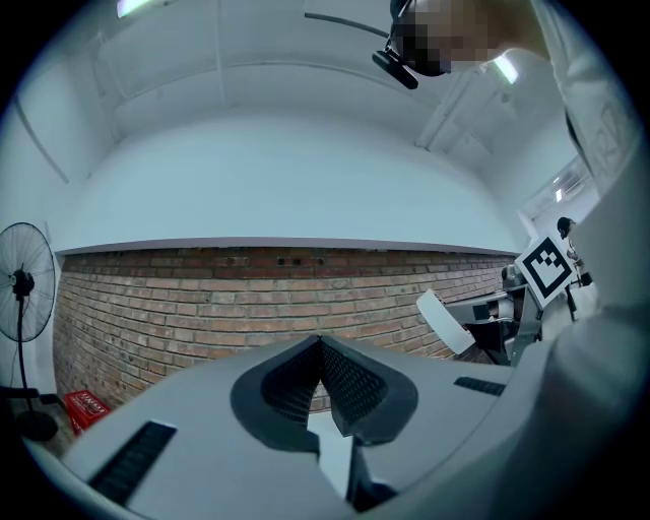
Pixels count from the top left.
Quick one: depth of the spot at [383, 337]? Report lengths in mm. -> about 699 millimetres
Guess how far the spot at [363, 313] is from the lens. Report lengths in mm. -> about 731 millimetres
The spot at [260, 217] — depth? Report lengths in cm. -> about 66 centimetres
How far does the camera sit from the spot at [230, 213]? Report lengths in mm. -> about 640 millimetres
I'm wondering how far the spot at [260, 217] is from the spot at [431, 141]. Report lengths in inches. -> about 91 inches
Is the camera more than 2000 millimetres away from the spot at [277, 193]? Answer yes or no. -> no
